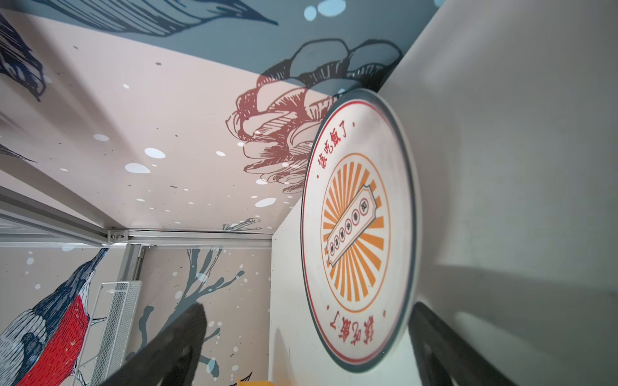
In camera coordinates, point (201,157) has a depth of 28 cm.
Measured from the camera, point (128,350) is 51 cm away.
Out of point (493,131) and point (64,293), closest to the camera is point (493,131).
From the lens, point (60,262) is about 53 cm away.
